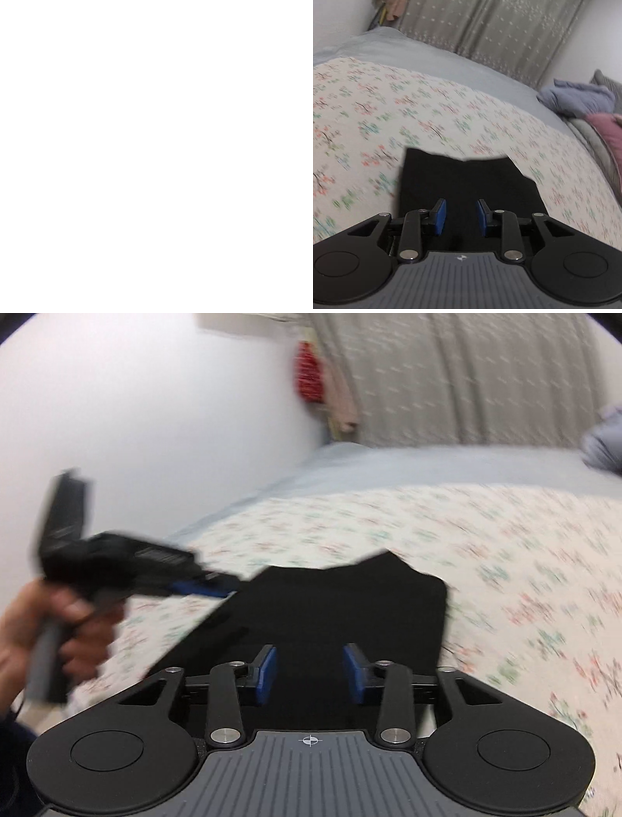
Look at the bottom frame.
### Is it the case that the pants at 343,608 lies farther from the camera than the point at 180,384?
nope

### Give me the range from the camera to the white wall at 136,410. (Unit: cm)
Close to 108.8 centimetres.

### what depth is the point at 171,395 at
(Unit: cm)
122.6 centimetres, roughly.

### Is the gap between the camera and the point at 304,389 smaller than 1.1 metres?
nope

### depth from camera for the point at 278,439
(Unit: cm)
The depth is 190.4 centimetres.

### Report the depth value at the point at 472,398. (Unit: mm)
It's about 1461 millimetres away.

